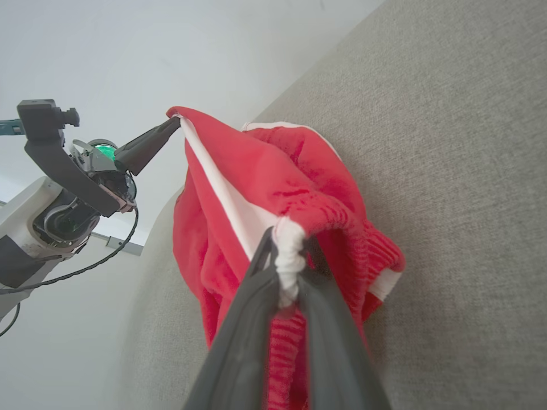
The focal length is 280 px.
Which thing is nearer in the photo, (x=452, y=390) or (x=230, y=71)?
(x=452, y=390)

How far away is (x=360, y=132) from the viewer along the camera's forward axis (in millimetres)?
211

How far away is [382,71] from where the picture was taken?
231mm

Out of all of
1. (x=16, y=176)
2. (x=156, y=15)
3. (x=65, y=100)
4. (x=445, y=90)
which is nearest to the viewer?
(x=445, y=90)

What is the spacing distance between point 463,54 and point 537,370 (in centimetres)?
17.6

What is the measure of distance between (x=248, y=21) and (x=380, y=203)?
0.431 meters

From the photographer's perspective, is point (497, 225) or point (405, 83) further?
point (405, 83)

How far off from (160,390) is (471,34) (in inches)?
15.12

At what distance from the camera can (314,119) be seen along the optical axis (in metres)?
0.285

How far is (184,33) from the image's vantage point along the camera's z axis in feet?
1.649

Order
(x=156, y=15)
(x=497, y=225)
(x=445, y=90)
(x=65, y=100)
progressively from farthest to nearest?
(x=65, y=100), (x=156, y=15), (x=445, y=90), (x=497, y=225)

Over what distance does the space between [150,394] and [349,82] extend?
1.193 ft

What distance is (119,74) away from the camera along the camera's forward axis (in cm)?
58.9

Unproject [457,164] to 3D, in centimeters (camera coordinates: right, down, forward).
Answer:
(9.2, -2.0, 13.4)

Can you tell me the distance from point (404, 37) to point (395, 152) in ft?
0.418

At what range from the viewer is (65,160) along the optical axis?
0.876ft

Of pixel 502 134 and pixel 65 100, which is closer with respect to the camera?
pixel 502 134

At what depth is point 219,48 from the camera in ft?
1.674

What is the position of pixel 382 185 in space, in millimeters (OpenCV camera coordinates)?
(66, -12, 167)

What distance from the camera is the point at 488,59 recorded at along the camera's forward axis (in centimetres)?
15.0

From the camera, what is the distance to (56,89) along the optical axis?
645 mm

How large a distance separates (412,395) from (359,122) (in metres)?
0.184

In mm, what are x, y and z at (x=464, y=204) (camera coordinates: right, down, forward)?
(88, -1, 122)
